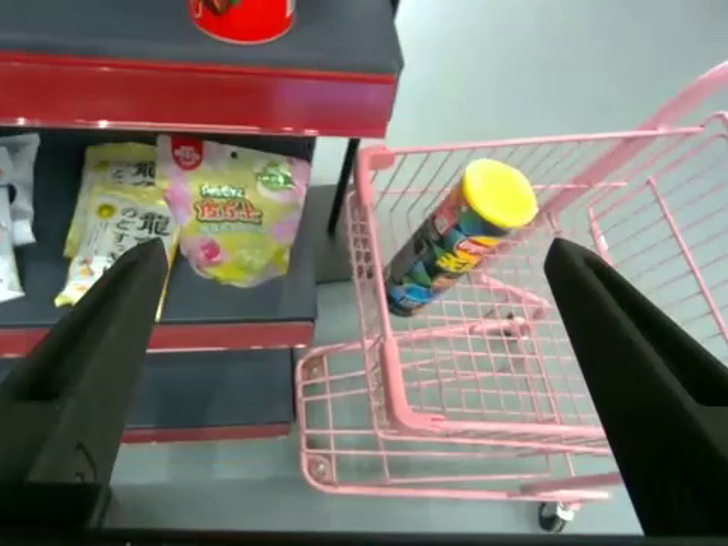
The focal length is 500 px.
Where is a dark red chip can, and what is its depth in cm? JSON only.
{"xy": [241, 21], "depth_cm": 27.8}
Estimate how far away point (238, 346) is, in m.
0.69
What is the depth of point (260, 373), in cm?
104.0
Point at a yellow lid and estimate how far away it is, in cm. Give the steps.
Pixel: (501, 196)
Edge pixels: (464, 176), (536, 212)
Size in the image = sqrt((536 - 464)^2 + (212 - 176)^2) = 80 px
Physical size: about 6.9 cm
Depth = focal length * physical size / size in the image = 500 * 6.9 / 80 = 43.1 cm
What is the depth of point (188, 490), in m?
1.03
